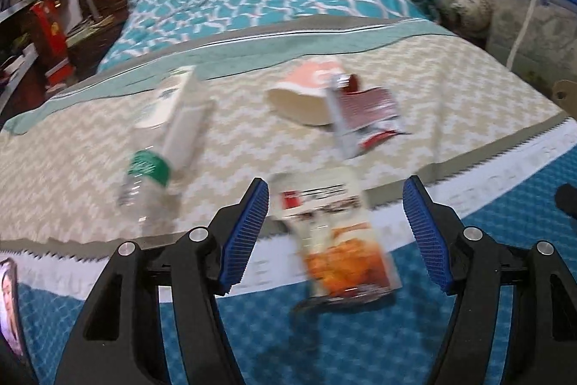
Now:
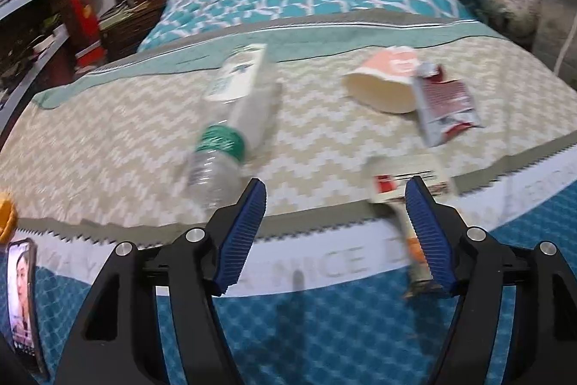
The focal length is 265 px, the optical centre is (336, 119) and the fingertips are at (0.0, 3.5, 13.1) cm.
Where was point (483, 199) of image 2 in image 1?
[399, 212]
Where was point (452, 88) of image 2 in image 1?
[375, 96]
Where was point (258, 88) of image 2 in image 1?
[191, 108]
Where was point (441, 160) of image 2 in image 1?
[356, 172]
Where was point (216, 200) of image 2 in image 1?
[145, 218]
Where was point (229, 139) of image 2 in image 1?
[151, 163]
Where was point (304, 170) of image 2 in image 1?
[223, 187]
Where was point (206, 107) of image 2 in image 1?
[135, 133]
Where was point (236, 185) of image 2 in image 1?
[157, 205]
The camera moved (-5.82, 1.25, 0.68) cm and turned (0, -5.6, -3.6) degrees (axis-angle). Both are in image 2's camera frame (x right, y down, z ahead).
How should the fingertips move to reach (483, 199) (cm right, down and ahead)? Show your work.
Match in image 1: (399, 212)
Lens distortion: too large to triangulate
Estimated depth ≈ 19.2 cm
Right of the camera ≈ 12.5 cm
Down from the camera ≈ 6.8 cm
From the fingertips = (right, down, depth) − fingertips = (12.5, 6.8, 19.2) − (0.0, 3.5, 13.1) = (12.5, 3.3, 6.1) cm
Between the fingers? no
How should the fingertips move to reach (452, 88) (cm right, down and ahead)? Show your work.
Match in image 1: (375, 96)
Lens distortion: too large to triangulate
Estimated depth ≈ 26.6 cm
Right of the camera ≈ 12.5 cm
Down from the camera ≈ -3.3 cm
From the fingertips = (right, down, depth) − fingertips = (12.5, -3.3, 26.6) − (0.0, 3.5, 13.1) = (12.5, -6.8, 13.5) cm
Between the fingers? no
